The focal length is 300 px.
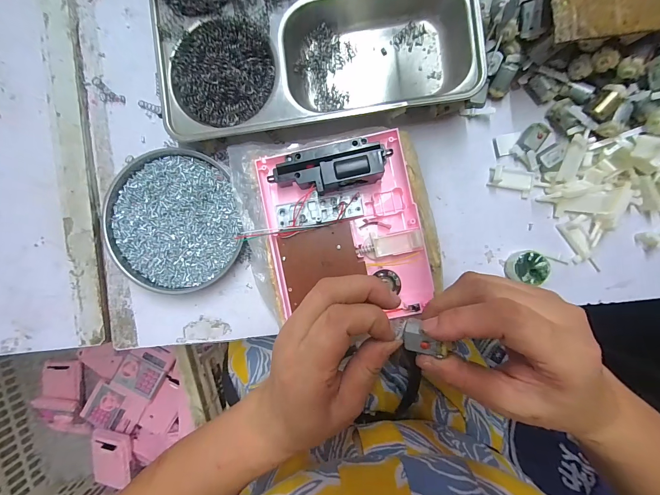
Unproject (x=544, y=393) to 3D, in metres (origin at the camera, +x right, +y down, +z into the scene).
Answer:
(0.116, 0.079, 0.166)

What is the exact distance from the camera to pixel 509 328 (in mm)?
148

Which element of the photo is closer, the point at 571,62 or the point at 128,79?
the point at 571,62

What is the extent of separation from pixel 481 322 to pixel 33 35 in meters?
0.475

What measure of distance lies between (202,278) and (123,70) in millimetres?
230

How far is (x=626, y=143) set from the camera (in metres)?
0.272

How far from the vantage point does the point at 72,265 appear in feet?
0.996

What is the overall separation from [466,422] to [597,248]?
0.228m

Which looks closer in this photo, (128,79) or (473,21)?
(473,21)

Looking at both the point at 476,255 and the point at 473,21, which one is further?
the point at 476,255

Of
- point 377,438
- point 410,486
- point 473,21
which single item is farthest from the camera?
point 377,438

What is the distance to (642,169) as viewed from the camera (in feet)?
0.925

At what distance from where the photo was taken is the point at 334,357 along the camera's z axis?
0.552 ft

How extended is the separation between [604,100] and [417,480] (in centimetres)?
33.8

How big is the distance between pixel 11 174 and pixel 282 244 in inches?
11.73

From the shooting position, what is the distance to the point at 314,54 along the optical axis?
0.949ft

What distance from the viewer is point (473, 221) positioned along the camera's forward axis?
0.305m

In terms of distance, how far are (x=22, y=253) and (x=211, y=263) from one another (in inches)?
7.73

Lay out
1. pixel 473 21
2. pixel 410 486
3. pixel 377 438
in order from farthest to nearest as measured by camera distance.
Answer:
1. pixel 377 438
2. pixel 473 21
3. pixel 410 486

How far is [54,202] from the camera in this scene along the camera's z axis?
30.5 centimetres

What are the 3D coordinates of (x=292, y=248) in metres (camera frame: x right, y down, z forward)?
(-0.034, 0.001, 0.274)

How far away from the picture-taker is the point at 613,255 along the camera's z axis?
30.1 centimetres

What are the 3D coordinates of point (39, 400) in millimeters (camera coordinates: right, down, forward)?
(-847, 446, 865)
